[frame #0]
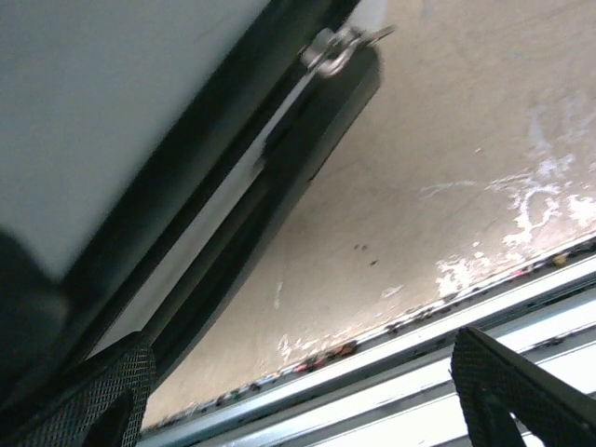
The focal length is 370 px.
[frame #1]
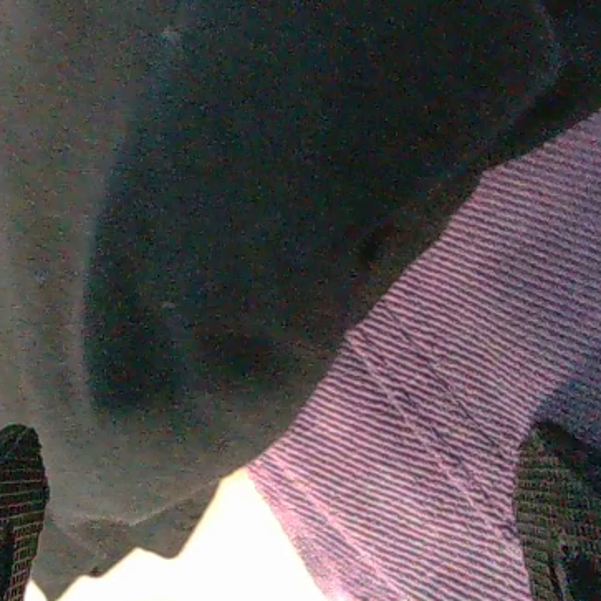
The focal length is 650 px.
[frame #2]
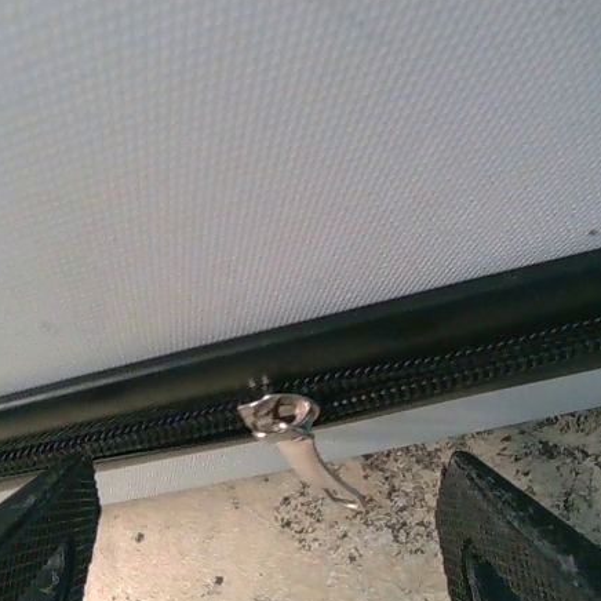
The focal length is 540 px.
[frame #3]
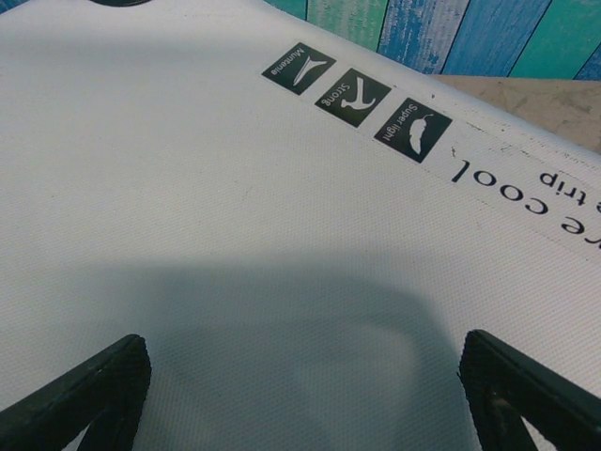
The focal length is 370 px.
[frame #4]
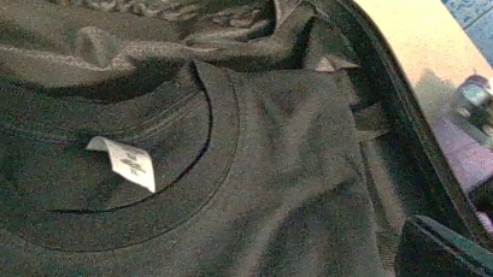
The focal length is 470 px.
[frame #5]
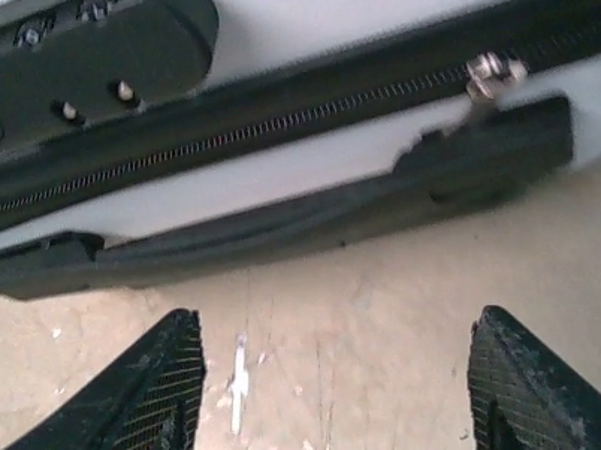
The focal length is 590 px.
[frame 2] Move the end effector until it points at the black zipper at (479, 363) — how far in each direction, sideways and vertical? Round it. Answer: 5 centimeters to the right, 1 centimeter up
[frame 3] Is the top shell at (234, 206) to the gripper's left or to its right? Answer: left
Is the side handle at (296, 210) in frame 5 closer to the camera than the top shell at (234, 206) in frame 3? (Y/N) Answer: N
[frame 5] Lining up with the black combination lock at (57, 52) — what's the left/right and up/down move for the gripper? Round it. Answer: 6 centimeters to the left, 3 centimeters up
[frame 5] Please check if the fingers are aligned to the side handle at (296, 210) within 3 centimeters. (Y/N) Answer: N
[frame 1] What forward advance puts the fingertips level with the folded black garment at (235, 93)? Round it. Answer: about 2 centimeters
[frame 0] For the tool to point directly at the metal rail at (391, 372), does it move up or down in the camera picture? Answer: down
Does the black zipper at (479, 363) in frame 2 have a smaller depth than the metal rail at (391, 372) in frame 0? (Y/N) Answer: Y
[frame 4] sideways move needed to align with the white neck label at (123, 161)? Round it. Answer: 3 centimeters to the left
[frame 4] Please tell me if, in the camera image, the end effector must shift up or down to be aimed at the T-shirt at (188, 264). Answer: down
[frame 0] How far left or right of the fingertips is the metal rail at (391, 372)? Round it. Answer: 5 centimeters to the right
